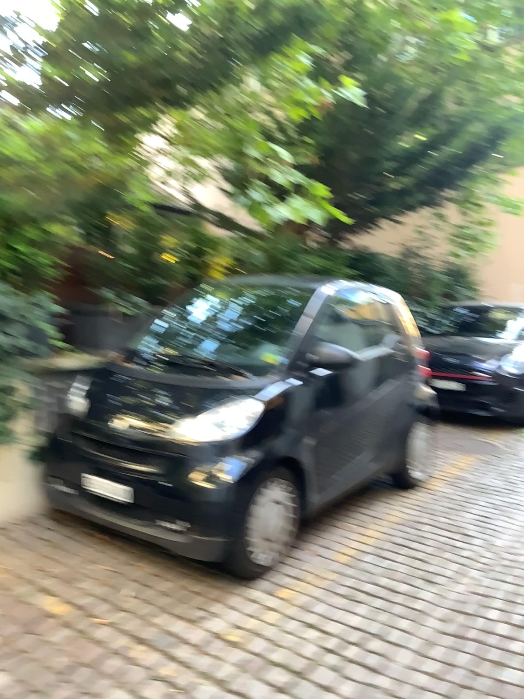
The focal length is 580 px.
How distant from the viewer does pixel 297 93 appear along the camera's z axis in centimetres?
461

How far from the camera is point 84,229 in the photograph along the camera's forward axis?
4.09 m

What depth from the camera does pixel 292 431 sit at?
3193 mm

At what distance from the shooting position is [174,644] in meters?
2.24

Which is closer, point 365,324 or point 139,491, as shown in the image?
point 139,491

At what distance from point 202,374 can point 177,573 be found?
38.1 inches

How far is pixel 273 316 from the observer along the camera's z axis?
15.1 feet

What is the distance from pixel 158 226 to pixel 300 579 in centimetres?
295

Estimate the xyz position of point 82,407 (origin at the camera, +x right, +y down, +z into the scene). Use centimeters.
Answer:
(-92, 34, 300)

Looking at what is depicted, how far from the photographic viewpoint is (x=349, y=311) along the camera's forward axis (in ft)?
13.7

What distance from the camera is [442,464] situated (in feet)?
15.3

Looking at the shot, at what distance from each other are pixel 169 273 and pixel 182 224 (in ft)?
1.43

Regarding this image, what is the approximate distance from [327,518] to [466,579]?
0.94m

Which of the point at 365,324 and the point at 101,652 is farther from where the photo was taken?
the point at 365,324

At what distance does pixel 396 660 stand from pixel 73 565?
1.55 metres

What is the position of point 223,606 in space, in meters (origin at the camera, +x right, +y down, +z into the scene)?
(-0.16, 1.14, 2.52)

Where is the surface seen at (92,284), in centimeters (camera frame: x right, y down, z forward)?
(-122, -42, 422)

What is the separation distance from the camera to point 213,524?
2.63 metres

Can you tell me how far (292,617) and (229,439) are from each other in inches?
31.6

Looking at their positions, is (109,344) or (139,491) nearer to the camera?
(139,491)

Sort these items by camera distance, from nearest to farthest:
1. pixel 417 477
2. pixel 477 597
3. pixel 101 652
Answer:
pixel 101 652 → pixel 477 597 → pixel 417 477

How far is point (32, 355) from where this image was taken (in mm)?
3660

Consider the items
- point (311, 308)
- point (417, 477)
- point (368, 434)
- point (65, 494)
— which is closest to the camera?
point (65, 494)
